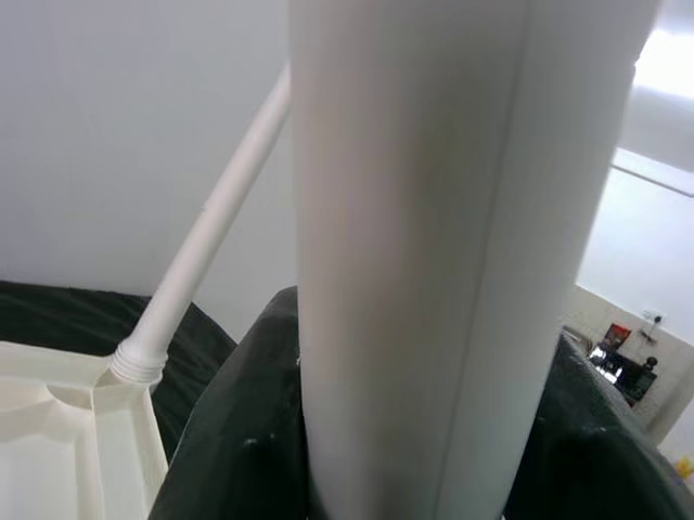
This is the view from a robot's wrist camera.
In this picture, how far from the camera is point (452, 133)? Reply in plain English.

Point (452, 133) sits about 52 millimetres away.

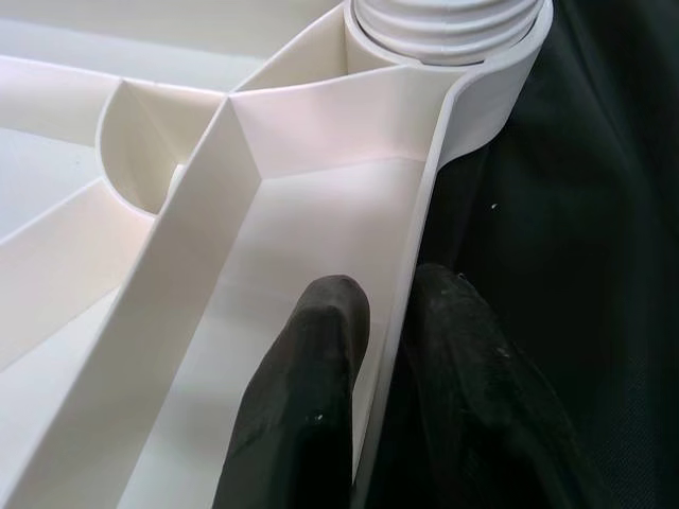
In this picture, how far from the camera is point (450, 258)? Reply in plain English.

Point (450, 258) sits about 128 millimetres away.

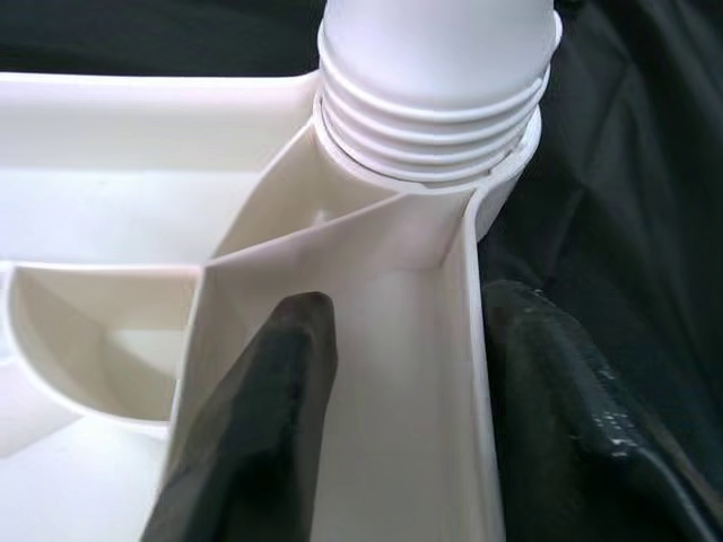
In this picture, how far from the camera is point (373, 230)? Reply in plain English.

Point (373, 230) sits about 104 millimetres away.

